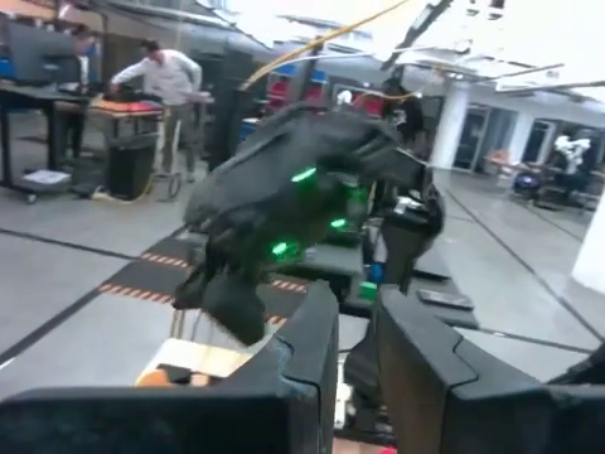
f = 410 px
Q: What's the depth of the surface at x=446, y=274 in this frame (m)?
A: around 1.3 m
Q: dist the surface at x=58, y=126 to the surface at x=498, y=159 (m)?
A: around 5.3 m
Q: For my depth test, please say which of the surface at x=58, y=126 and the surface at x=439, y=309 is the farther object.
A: the surface at x=58, y=126
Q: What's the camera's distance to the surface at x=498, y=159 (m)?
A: around 5.4 m
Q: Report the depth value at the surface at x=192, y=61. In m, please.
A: around 4.7 m
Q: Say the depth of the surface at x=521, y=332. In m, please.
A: around 2.9 m
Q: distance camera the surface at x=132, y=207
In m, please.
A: around 4.4 m
